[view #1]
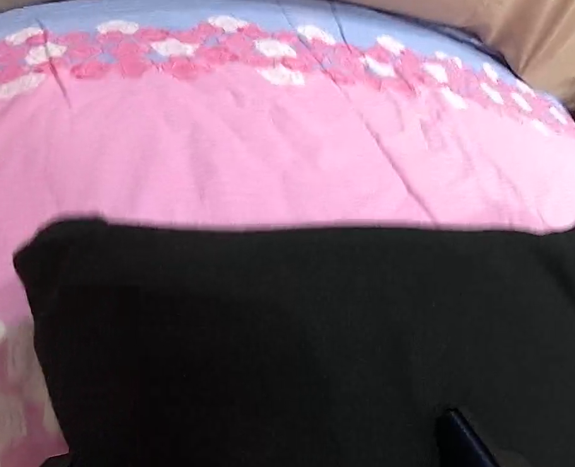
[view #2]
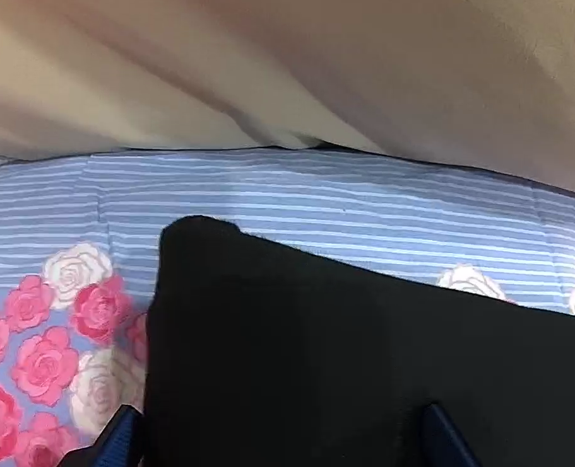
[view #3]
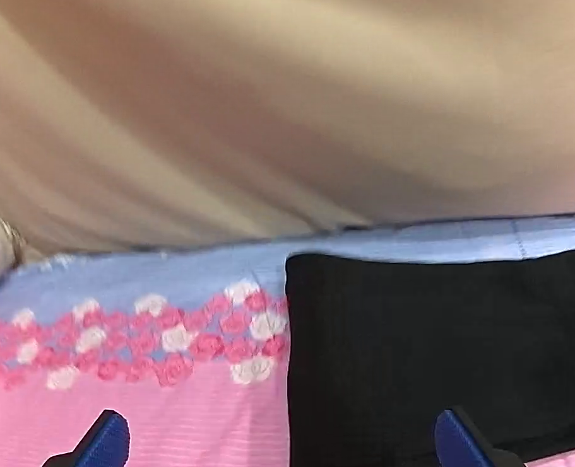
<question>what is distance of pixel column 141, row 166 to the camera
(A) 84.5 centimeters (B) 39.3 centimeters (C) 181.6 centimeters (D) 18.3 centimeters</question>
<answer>(B)</answer>
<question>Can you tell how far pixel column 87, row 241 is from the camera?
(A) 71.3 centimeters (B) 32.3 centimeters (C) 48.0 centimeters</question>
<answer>(C)</answer>
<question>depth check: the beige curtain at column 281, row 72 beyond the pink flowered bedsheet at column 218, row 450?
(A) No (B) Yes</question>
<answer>(B)</answer>
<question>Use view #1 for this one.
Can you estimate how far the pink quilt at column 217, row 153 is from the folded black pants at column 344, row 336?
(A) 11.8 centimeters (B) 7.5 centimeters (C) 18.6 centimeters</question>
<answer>(A)</answer>
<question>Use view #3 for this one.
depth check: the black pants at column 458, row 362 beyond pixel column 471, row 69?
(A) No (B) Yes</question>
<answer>(A)</answer>
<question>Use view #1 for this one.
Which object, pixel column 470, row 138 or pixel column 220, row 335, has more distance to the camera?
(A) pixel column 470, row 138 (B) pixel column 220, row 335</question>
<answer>(A)</answer>
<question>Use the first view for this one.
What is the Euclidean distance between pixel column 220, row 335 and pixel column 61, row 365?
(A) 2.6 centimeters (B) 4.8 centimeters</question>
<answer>(B)</answer>
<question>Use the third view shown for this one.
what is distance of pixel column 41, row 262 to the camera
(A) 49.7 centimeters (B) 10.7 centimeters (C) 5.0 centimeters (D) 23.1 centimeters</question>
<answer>(A)</answer>
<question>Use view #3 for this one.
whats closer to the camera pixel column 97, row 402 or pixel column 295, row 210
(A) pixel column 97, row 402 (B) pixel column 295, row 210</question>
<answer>(A)</answer>
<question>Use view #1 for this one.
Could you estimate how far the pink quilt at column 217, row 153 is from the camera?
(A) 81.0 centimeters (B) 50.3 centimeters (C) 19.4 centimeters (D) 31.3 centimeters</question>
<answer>(C)</answer>
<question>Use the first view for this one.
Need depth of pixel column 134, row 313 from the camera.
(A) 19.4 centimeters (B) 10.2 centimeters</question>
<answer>(B)</answer>
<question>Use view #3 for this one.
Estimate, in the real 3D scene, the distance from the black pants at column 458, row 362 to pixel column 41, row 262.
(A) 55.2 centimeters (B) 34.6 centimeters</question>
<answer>(A)</answer>
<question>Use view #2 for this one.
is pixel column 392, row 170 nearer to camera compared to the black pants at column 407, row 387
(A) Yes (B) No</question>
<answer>(B)</answer>
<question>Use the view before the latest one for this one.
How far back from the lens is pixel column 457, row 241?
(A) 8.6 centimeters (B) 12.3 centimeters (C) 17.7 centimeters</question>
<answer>(C)</answer>
